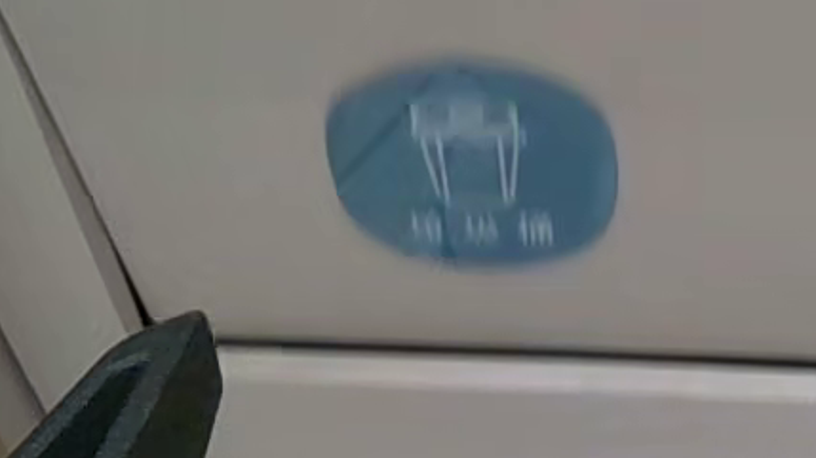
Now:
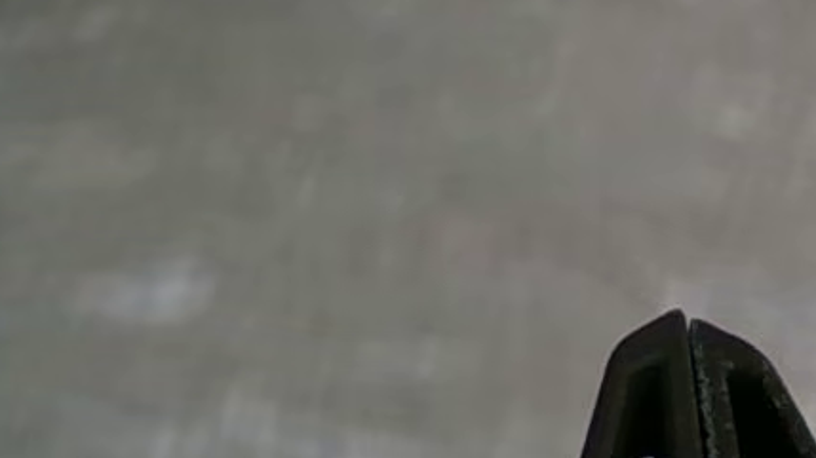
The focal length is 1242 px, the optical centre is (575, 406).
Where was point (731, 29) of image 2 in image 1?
out of view
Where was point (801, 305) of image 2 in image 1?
out of view
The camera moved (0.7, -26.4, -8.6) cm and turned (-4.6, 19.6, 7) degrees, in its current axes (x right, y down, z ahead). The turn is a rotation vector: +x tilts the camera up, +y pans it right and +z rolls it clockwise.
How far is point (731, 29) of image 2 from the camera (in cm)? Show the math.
Match in image 1: out of view, so can't triangulate
Estimated depth ≈ 51.6 cm
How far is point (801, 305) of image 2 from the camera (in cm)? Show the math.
Match in image 1: out of view, so can't triangulate
Estimated depth ≈ 42.6 cm
